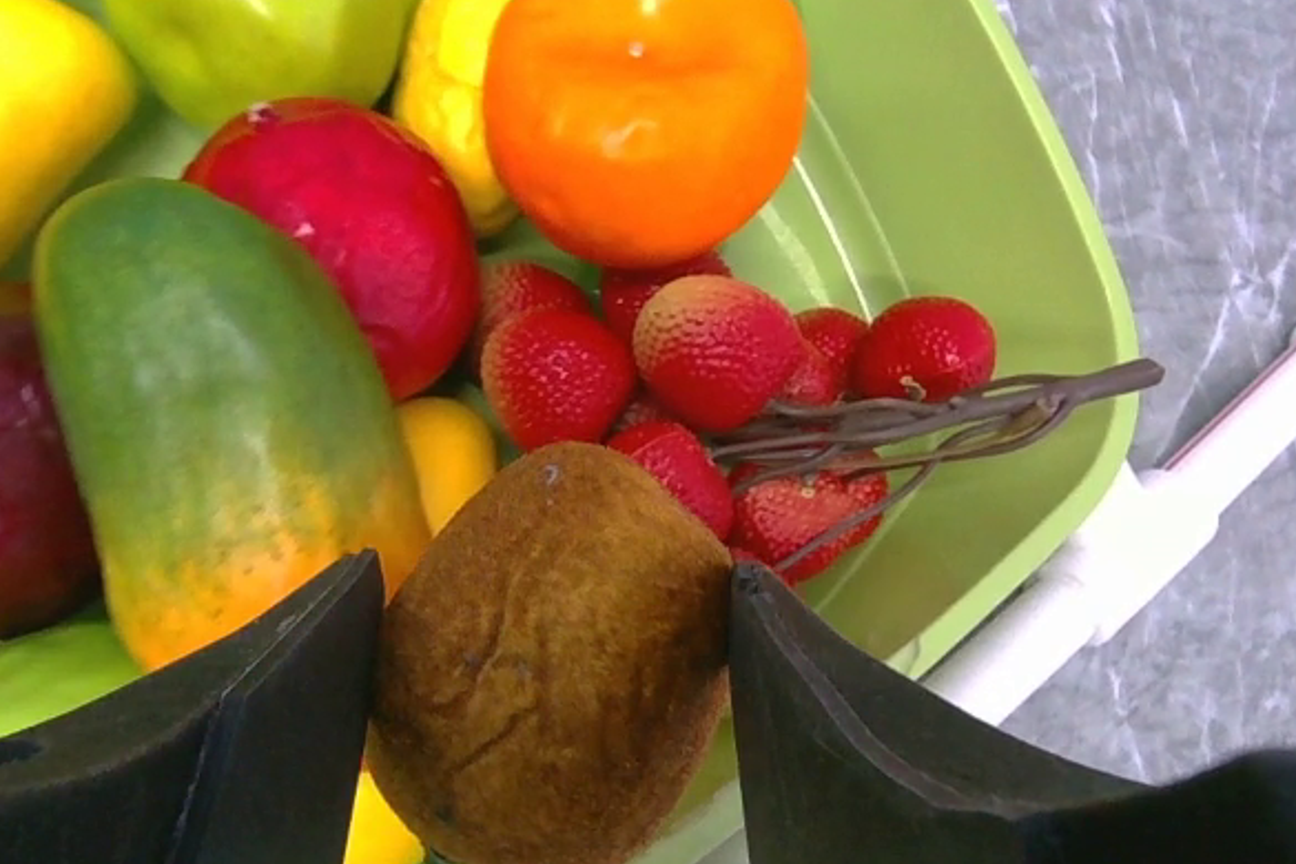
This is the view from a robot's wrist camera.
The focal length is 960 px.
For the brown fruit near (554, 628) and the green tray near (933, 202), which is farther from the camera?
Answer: the green tray
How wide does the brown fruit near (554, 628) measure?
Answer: roughly 4.9 centimeters
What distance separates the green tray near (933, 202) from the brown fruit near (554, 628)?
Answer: roughly 24.1 centimeters
